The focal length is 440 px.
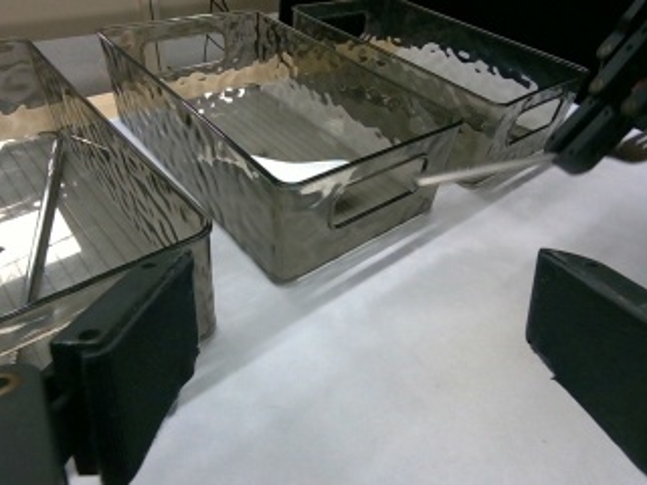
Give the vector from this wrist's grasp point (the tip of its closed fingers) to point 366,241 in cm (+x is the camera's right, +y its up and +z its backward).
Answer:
(1.8, 0.7, -19.0)

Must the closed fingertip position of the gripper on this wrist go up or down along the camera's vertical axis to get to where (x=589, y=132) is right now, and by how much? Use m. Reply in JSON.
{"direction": "up", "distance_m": 0.070}

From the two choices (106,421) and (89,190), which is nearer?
(106,421)

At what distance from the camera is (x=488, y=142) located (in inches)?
13.56

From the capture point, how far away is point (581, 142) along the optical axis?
252mm

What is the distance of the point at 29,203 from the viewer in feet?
0.979

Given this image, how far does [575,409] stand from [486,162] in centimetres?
20.4

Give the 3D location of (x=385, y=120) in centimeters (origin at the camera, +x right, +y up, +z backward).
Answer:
(5.0, 9.8, -35.0)

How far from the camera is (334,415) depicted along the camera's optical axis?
0.695 ft

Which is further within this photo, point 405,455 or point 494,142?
point 494,142

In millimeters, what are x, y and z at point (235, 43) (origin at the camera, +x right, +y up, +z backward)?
(-88, 199, -436)

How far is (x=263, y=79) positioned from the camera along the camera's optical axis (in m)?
0.462

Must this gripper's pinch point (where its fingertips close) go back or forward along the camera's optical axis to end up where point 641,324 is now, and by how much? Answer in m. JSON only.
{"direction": "back", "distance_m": 0.047}

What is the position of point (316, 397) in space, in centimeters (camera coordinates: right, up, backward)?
(-0.3, -7.7, -21.8)

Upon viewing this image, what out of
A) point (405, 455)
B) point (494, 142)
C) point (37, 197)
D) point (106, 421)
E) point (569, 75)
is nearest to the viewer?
point (106, 421)

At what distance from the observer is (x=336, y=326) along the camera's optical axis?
252 mm

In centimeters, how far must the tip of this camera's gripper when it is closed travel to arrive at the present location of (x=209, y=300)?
12.9

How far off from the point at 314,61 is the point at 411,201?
0.556 ft

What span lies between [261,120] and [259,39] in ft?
0.287

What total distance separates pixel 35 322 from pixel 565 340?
0.165 m

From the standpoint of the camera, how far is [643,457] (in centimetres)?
6.6

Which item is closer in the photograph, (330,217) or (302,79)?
(330,217)

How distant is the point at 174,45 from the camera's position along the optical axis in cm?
40.0

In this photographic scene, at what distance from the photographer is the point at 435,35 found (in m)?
0.507

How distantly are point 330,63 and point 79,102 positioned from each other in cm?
19.9

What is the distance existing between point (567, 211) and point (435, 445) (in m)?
0.251

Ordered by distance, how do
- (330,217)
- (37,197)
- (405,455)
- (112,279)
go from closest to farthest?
(112,279) → (405,455) → (330,217) → (37,197)
